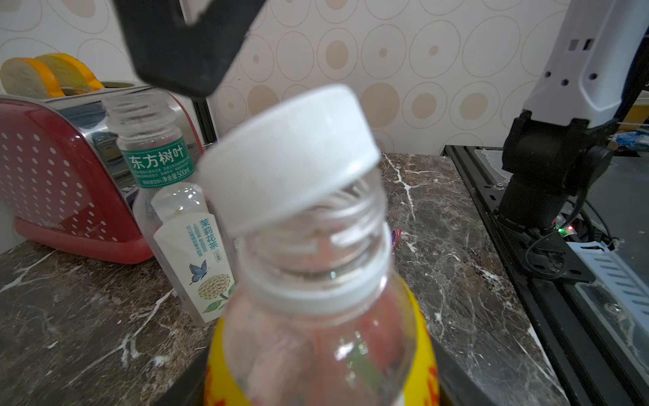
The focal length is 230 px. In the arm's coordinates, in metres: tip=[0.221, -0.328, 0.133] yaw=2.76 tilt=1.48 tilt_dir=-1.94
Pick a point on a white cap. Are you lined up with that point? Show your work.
White cap: pixel (307, 137)
Going straight down, the gripper lands at: (322, 330)
Gap right in the image ~ 0.001 m
Gap up in the image ~ -0.005 m, ignoring height (the point only appears above the landing spot because of the viewpoint)
Image right, in the arm's axes = (cos(yaw), sin(yaw)) = (cos(2.76), sin(2.76)) = (-0.928, 0.372)
Image up, in the arm's axes = (-sin(yaw), cos(yaw)) = (-0.372, -0.928)
Move = gap right * image right + gap up * image up = 0.001 * (-0.928, 0.372) + (-0.005) * (-0.372, -0.928) = (0.001, 0.005) m
Target = tip + move = (0.221, -0.328) + (0.001, 0.005) = (0.222, -0.323) m
Distance to move = sqrt(0.001**2 + 0.005**2) = 0.005 m
Lined up (within 0.02 m)? 0.005 < 0.02, so yes
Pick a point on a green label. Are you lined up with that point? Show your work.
Green label: pixel (161, 166)
Going straight down, the gripper lands at: (322, 330)
Gap right in the image ~ -0.113 m
Gap up in the image ~ 0.095 m
Image right, in the arm's axes = (cos(yaw), sin(yaw)) = (cos(2.76), sin(2.76)) = (-0.928, 0.372)
Image up, in the arm's axes = (-sin(yaw), cos(yaw)) = (-0.372, -0.928)
Move = gap right * image right + gap up * image up = -0.113 * (-0.928, 0.372) + 0.095 * (-0.372, -0.928) = (0.070, -0.130) m
Target = tip + move = (0.221, -0.328) + (0.070, -0.130) = (0.291, -0.458) m
Distance to move = sqrt(0.070**2 + (-0.130)**2) = 0.148 m
Lined up (within 0.02 m)? 0.148 >= 0.02, so no
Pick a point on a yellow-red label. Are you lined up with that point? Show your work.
Yellow-red label: pixel (422, 377)
Going straight down, the gripper lands at: (322, 330)
Gap right in the image ~ 0.030 m
Gap up in the image ~ -0.024 m
Image right, in the arm's axes = (cos(yaw), sin(yaw)) = (cos(2.76), sin(2.76)) = (-0.928, 0.372)
Image up, in the arm's axes = (-sin(yaw), cos(yaw)) = (-0.372, -0.928)
Move = gap right * image right + gap up * image up = 0.030 * (-0.928, 0.372) + (-0.024) * (-0.372, -0.928) = (-0.019, 0.033) m
Target = tip + move = (0.221, -0.328) + (-0.019, 0.033) = (0.202, -0.295) m
Distance to move = sqrt((-0.019)**2 + 0.033**2) = 0.038 m
Lined up (within 0.02 m)? 0.038 >= 0.02, so no
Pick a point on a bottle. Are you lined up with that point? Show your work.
Bottle: pixel (176, 220)
Going straight down, the gripper lands at: (322, 330)
Gap right in the image ~ -0.112 m
Gap up in the image ~ 0.085 m
Image right, in the arm's axes = (cos(yaw), sin(yaw)) = (cos(2.76), sin(2.76)) = (-0.928, 0.372)
Image up, in the arm's axes = (-sin(yaw), cos(yaw)) = (-0.372, -0.928)
Move = gap right * image right + gap up * image up = -0.112 * (-0.928, 0.372) + 0.085 * (-0.372, -0.928) = (0.072, -0.121) m
Target = tip + move = (0.221, -0.328) + (0.072, -0.121) = (0.293, -0.449) m
Distance to move = sqrt(0.072**2 + (-0.121)**2) = 0.141 m
Lined up (within 0.02 m)? 0.141 >= 0.02, so no
